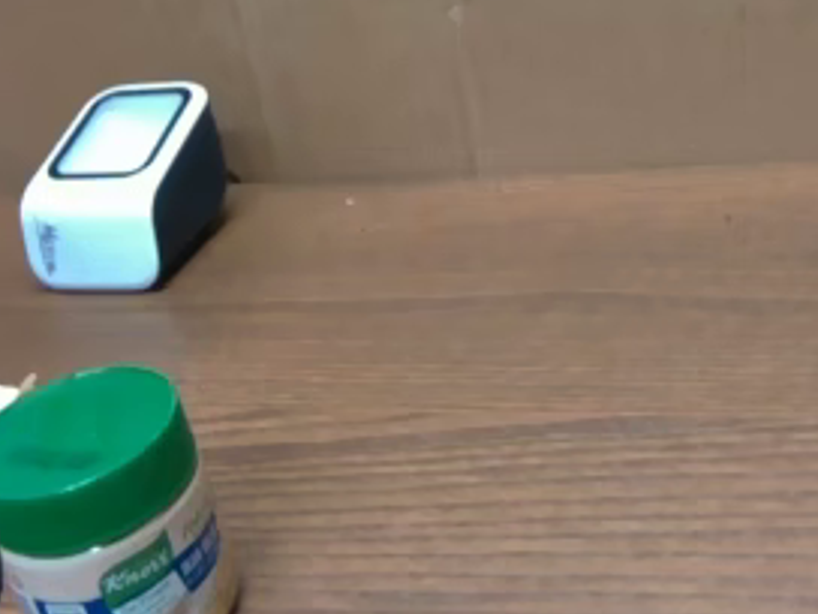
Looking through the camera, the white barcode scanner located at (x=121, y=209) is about 55.5 centimetres away.
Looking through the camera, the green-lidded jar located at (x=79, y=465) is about 28.9 centimetres away.
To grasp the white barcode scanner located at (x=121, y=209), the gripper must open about 11.5 centimetres.
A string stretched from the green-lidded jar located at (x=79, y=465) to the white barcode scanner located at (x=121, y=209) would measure 29.0 centimetres.
